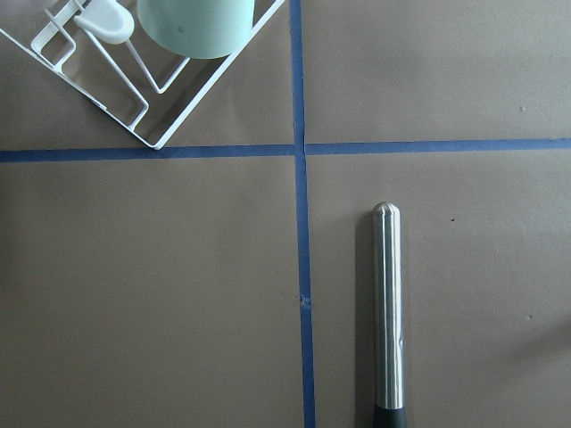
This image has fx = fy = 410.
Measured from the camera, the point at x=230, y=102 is 36cm away.
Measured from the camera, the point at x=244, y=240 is 36cm away.
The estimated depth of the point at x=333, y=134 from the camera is 36cm.
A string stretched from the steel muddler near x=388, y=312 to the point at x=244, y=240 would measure 14cm.
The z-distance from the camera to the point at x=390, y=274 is 35cm.
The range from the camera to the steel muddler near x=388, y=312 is 35cm.
